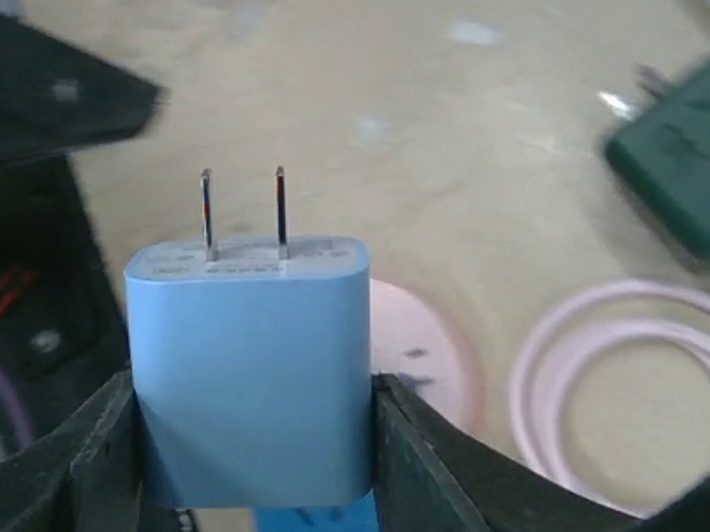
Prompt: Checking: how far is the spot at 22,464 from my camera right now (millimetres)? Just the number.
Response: 84

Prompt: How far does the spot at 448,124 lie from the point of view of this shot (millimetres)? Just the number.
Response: 377

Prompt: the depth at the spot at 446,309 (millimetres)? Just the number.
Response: 364

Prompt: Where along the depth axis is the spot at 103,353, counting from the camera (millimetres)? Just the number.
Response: 442

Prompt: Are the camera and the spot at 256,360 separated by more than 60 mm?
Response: yes

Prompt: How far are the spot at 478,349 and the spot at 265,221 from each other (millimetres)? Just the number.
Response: 132

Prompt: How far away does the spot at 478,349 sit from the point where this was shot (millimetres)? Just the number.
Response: 360

